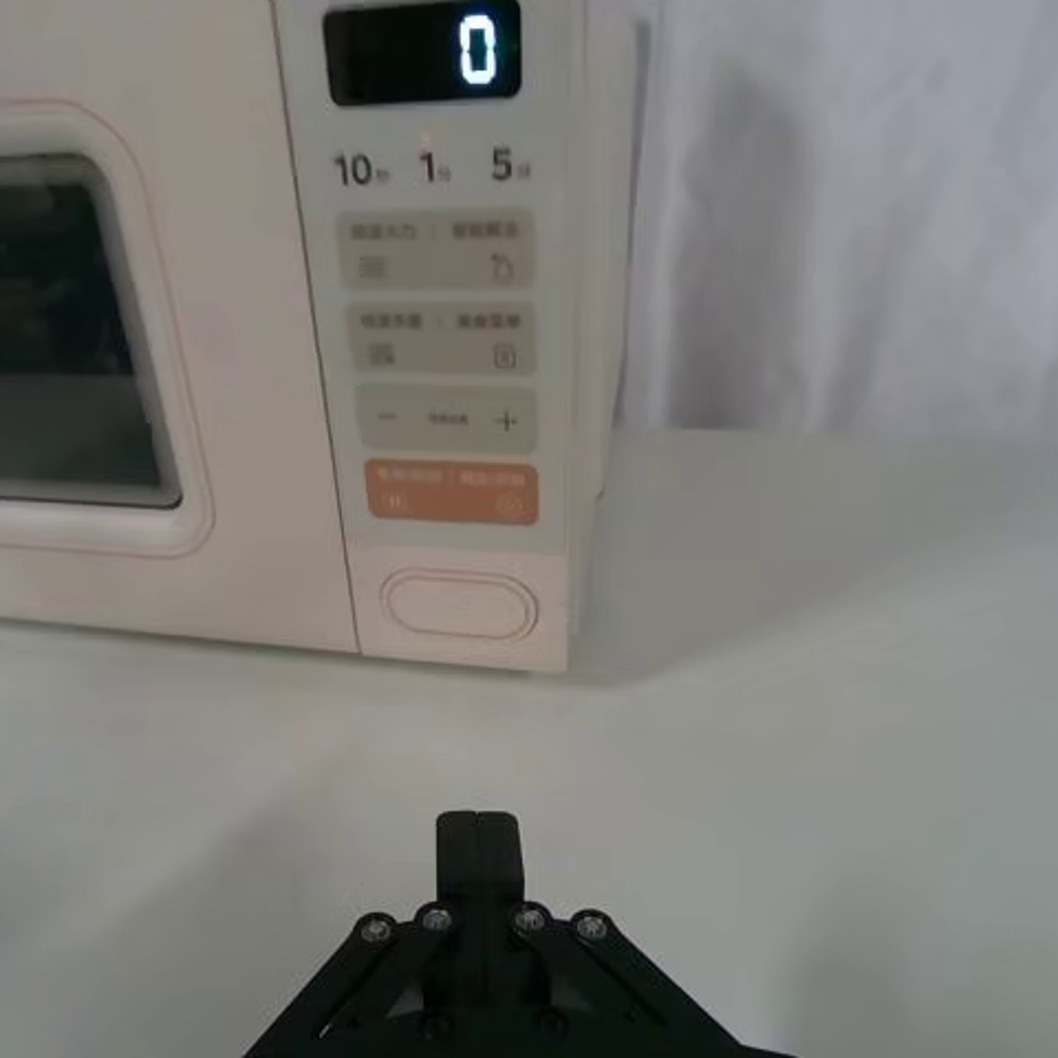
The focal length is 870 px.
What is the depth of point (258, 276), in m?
0.268
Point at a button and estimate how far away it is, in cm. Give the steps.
Location: (490, 419)
Edges: (357, 417), (535, 422)
Apparent size = sqrt((535 - 357)^2 + (422 - 417)^2) = 178 px
Actual size: about 5.8 cm
Distance = focal length * actual size / apparent size = 870 * 5.8 / 178 = 28.3 cm
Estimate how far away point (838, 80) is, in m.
0.485
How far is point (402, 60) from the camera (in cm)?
22.6
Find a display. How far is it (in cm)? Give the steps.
Location: (417, 54)
Edges: (328, 58), (522, 47)
Apparent size = sqrt((522 - 328)^2 + (58 - 47)^2) = 194 px
Actual size: about 5.2 cm
Distance = focal length * actual size / apparent size = 870 * 5.2 / 194 = 23.3 cm
